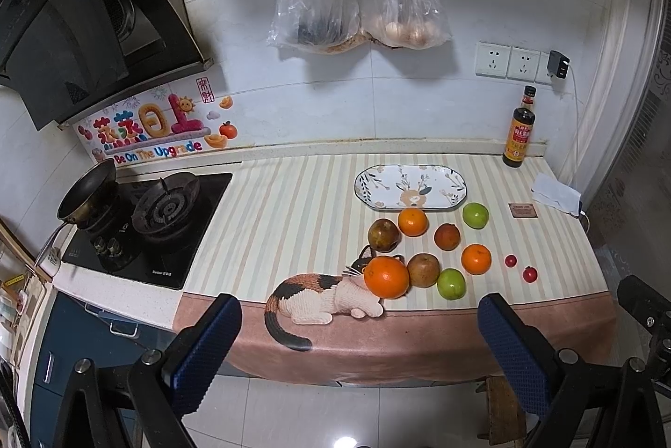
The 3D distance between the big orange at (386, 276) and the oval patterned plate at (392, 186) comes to 28.9 centimeters.
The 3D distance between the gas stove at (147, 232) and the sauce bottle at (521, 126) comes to 103.8 centimeters.
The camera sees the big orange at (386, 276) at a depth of 47.9 centimeters.
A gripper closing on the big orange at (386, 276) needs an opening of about 7.9 centimeters.
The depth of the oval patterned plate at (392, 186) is 70.6 centimeters.
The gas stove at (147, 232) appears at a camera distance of 62.0 centimeters.
